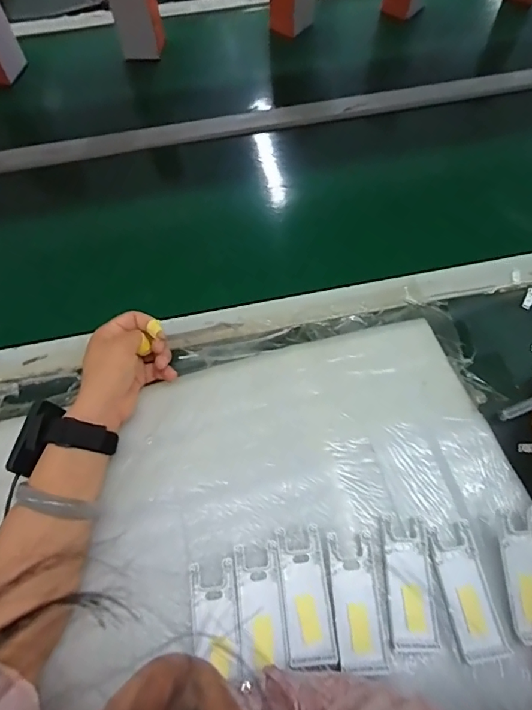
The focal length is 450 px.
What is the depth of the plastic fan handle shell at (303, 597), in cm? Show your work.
Opposite edges: (298, 529), (312, 668)
Real size ≈ 12.2 cm
Apparent size = √((312 − 298)² + (668 − 529)²) = 140 px
Distance = focal length × real size ÷ apparent size = 450 × 12.2 ÷ 140 = 39.2 cm
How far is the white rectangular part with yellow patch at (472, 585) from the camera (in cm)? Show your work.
Opposite edges: (445, 526), (490, 661)
Real size ≈ 12.3 cm
Apparent size = √((490 − 445)² + (661 − 526)²) = 142 px
Distance = focal length × real size ÷ apparent size = 450 × 12.3 ÷ 142 = 39.0 cm
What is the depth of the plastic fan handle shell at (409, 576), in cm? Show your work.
Opposite edges: (401, 521), (416, 651)
Real size ≈ 11.3 cm
Apparent size = √((416 − 401)² + (651 − 521)²) = 131 px
Distance = focal length × real size ÷ apparent size = 450 × 11.3 ÷ 131 = 38.8 cm
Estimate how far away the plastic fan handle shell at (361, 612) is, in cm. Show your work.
Opposite edges: (355, 536), (373, 675)
Real size ≈ 11.9 cm
Apparent size = √((373 − 355)² + (675 − 536)²) = 140 px
Distance = focal length × real size ÷ apparent size = 450 × 11.9 ÷ 140 = 38.2 cm
